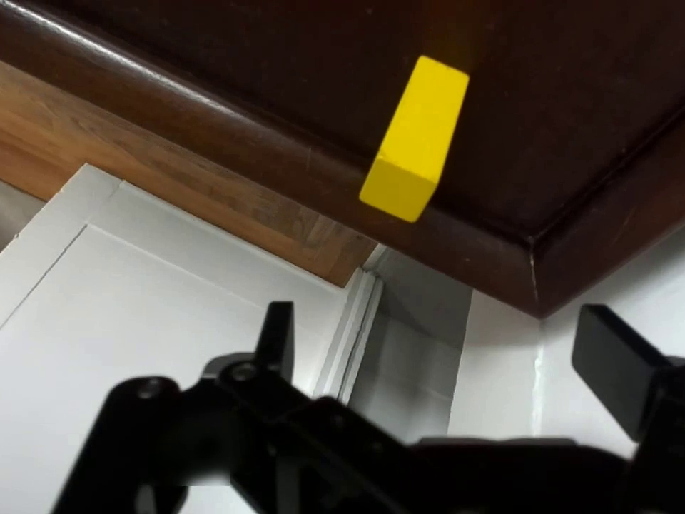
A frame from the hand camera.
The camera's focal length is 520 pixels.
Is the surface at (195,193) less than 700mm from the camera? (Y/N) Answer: N.
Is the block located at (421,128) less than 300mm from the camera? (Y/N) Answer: Y.
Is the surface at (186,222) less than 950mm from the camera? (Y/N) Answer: N.
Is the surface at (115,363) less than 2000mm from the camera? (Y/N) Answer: Y.
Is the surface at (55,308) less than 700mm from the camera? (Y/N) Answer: N.
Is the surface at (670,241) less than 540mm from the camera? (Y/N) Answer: Y.
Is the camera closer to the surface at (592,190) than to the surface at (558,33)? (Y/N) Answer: N.
